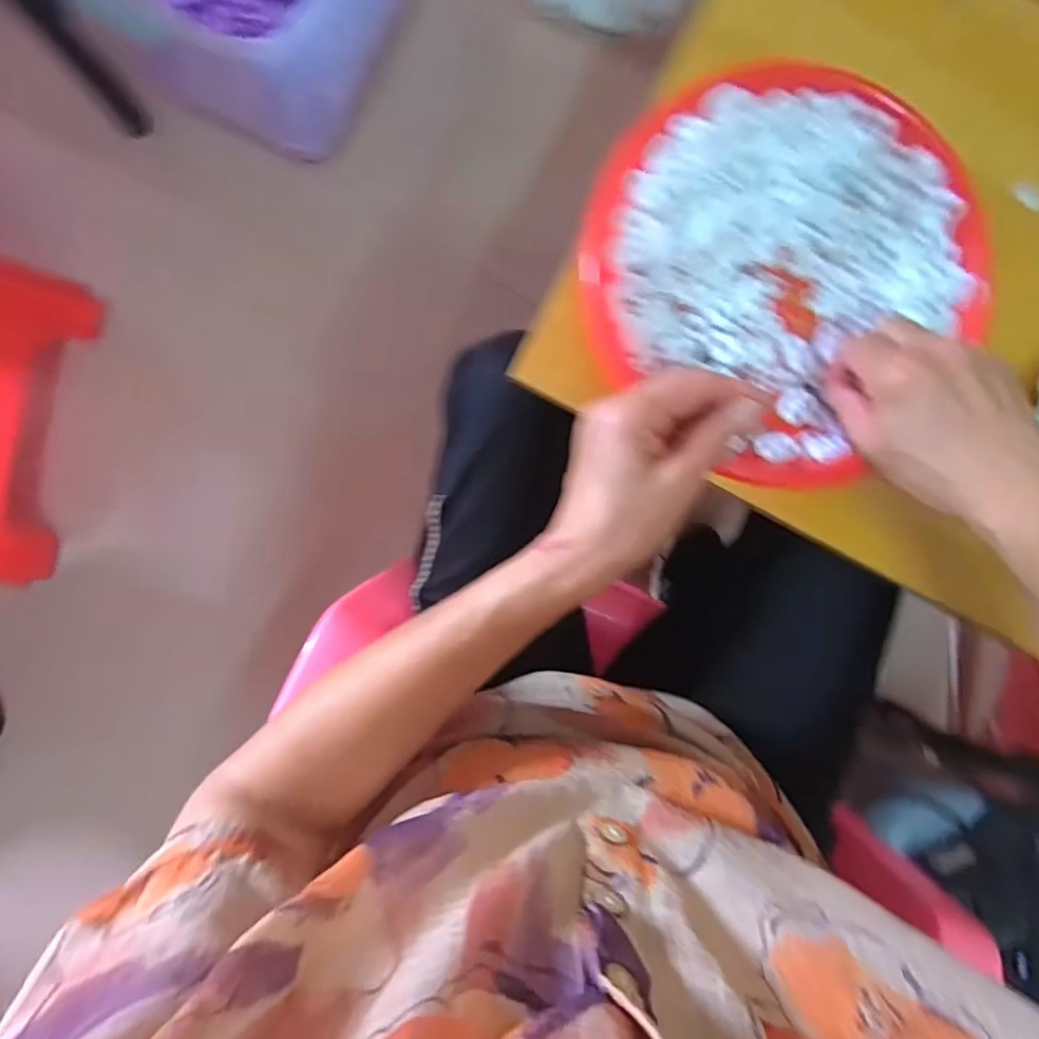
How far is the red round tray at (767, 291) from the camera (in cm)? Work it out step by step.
Edge pixels: (783, 61), (783, 489)
True span: about 25.8 cm
Apparent span = 489 - 61 = 428 px
Focal length: about 600 px
Depth = focal length * true span / apparent span = 600 * 25.8 / 428 = 36.2 cm
